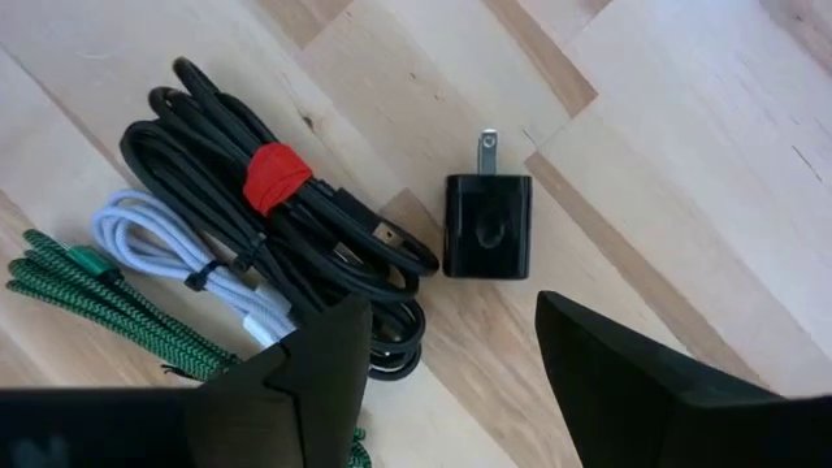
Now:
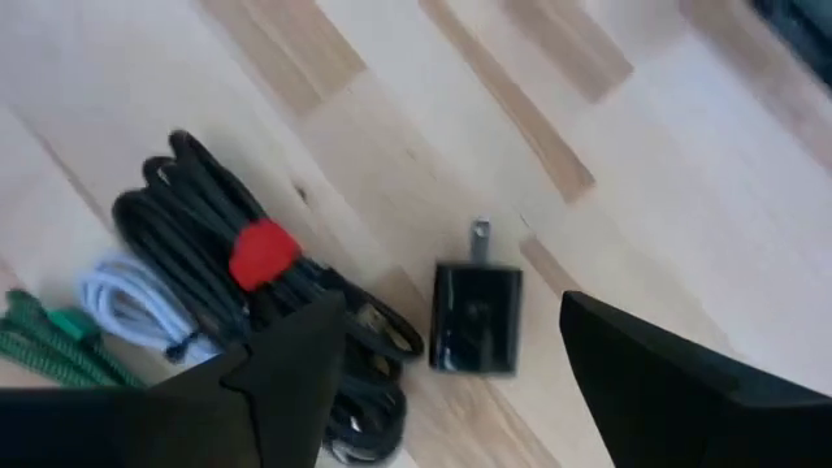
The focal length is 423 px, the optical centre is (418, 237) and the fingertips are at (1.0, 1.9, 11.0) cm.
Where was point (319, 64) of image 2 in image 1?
out of view
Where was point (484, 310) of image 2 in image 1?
[495, 220]
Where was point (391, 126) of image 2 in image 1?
[393, 48]
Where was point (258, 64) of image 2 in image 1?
out of view
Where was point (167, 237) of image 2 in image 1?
[181, 167]
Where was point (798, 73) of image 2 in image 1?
out of view
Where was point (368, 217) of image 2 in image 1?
[375, 141]
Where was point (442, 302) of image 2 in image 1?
[454, 212]
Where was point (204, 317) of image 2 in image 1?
[222, 245]
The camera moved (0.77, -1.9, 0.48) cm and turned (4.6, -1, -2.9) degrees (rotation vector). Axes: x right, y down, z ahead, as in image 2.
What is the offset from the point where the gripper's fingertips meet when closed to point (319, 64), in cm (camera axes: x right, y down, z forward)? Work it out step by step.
Match in image 1: out of view, so can't triangulate
Depth ≈ 18.2 cm
Right of the camera = (x - centre x) · depth / focal length = (319 - 418) · 18.2 / 423 = -4.3 cm
Down from the camera = (y - centre y) · depth / focal length = (64 - 237) · 18.2 / 423 = -7.4 cm
From the fingertips = (right, down, depth) - fingertips = (-4.3, -7.4, 18.2) - (1.0, 1.9, 11.0) = (-5.3, -9.3, 7.2) cm
Between the fingers? no
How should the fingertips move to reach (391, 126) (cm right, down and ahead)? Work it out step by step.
Match in image 1: (393, 48)
Lens distortion: small
With the camera's turn undone = (393, 48) rotated by (-4.6, 1, 2.9) degrees = (410, 87)
Shift in y = 87 - 126 = -39 px
Pixels from centre = 87 - 237 = -150 px
Depth = (focal length · move down - pixels from centre · move ahead) / shift = (423 · (-1.9) - (-150) · 0.48) / (-39) = (-803.7 - (-72)) / (-39) = -731.7 / (-39) = 18.8 cm
Right of the camera = (x - centre x) · depth / focal length = (391 - 418) · 18.8 / 423 = -1.2 cm
Down from the camera = (y - centre y) · depth / focal length = (126 - 237) · 18.8 / 423 = -4.9 cm
From the fingertips = (right, down, depth) - fingertips = (-1.2, -4.9, 18.8) - (1.0, 1.9, 11.0) = (-2.2, -6.8, 7.8) cm
Between the fingers? no
